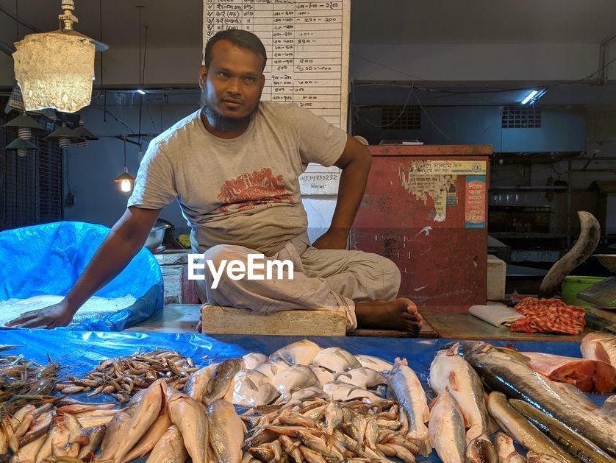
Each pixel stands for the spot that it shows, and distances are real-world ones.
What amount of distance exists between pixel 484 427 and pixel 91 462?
132cm

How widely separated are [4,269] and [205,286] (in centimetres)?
309

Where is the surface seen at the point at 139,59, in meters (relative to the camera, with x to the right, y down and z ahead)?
(-3.44, -3.47, 11.39)

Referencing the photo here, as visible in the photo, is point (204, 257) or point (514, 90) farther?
point (514, 90)

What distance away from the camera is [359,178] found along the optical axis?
3.92 m

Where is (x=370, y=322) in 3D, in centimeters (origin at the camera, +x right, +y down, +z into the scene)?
(41, 59, 353)

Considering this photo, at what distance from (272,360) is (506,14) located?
27.8 ft

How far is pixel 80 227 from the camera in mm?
5885

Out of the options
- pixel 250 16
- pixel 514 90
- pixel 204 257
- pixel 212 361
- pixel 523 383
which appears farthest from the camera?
pixel 514 90

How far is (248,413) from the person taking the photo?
1.99 m

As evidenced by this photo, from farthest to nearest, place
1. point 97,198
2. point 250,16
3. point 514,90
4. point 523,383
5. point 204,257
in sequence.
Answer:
1. point 97,198
2. point 514,90
3. point 250,16
4. point 204,257
5. point 523,383

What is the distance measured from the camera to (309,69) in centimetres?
475

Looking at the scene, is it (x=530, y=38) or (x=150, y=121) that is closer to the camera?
(x=530, y=38)

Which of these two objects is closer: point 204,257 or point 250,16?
point 204,257

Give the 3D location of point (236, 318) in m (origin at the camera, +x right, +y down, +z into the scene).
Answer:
(-0.46, 0.55, 3.46)

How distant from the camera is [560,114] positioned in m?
13.5

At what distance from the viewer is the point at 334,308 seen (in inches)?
137

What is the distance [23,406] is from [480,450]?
1.66 m

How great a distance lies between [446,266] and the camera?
483 cm

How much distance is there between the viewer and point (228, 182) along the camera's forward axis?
3.47 metres

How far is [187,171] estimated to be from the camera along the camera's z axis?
3.43m

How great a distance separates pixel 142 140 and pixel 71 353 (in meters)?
12.6

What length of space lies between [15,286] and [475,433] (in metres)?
5.20
